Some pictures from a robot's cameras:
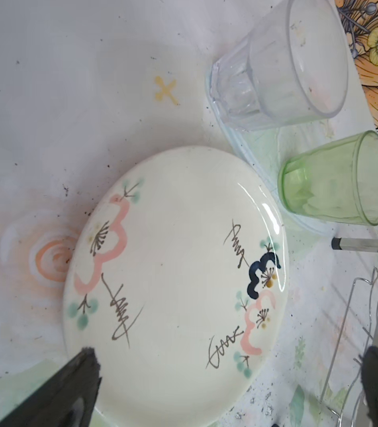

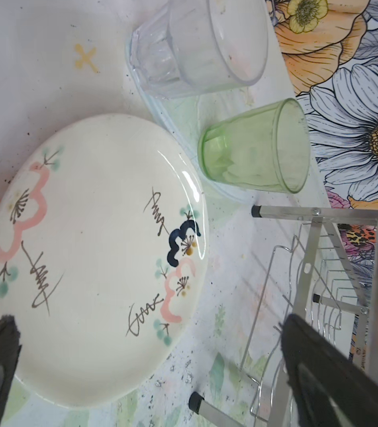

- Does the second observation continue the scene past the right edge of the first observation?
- yes
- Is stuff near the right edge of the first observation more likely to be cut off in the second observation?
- no
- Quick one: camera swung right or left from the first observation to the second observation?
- right
